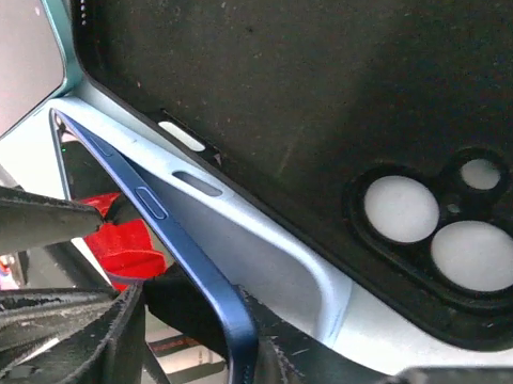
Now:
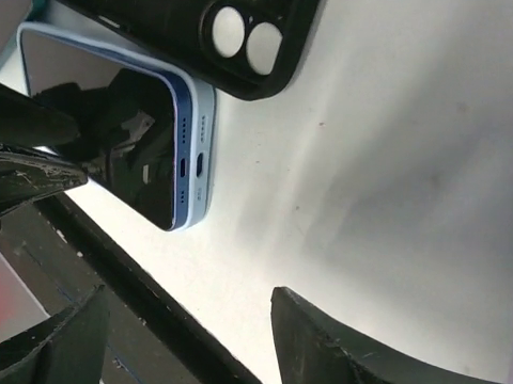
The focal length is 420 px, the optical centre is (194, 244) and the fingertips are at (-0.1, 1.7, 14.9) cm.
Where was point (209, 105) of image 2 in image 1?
[344, 301]
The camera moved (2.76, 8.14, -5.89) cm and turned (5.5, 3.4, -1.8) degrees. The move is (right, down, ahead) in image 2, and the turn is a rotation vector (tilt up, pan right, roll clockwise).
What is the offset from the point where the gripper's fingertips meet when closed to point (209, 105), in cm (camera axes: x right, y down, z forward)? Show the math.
Match in image 1: (344, 301)
Lens distortion: small
Without the rotation = (344, 301) rotated by (-5.5, -3.4, 1.8) degrees = (316, 346)
Parallax in y = 346 - 105 = 241 px
Pixels from centre = 346 - 244 = 102 px
Depth = (focal length · move down - pixels from centre · move ahead) / parallax = (420 · 8.14 - 102 · (-5.89)) / 241 = (3418.8 - (-600.78)) / 241 = 4019.58 / 241 = 16.7 cm
Right of the camera = (x - centre x) · depth / focal length = (209 - 194) · 16.7 / 420 = 0.6 cm
Down from the camera = (y - centre y) · depth / focal length = (105 - 244) · 16.7 / 420 = -5.5 cm
From the fingertips = (right, down, depth) - fingertips = (0.6, -5.5, 16.7) - (-0.1, 1.7, 14.9) = (0.7, -7.2, 1.8) cm
If I closed now, would that point be between the fingertips? no
